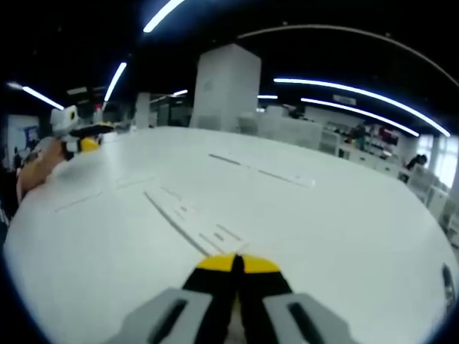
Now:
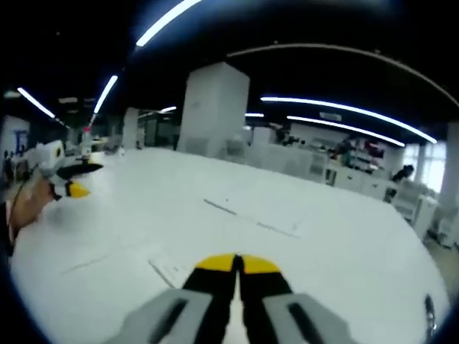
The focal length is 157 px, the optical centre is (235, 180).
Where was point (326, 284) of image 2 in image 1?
[333, 226]
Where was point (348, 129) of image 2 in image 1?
[362, 114]
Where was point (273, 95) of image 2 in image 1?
[286, 77]
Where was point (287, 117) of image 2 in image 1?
[301, 99]
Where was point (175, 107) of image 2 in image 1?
[187, 91]
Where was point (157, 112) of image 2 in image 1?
[168, 96]
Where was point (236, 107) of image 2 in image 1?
[249, 88]
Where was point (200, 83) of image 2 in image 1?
[211, 64]
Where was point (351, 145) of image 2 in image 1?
[365, 130]
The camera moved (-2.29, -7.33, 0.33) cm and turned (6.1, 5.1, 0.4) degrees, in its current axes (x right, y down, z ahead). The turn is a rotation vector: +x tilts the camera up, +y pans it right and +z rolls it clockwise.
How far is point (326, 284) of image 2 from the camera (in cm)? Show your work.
In image 1: (333, 226)
Lens distortion: too large to triangulate
Estimated depth ≈ 15.3 cm
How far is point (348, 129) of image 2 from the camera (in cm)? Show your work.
In image 1: (362, 114)
Lens distortion: too large to triangulate
Estimated depth ≈ 376.6 cm
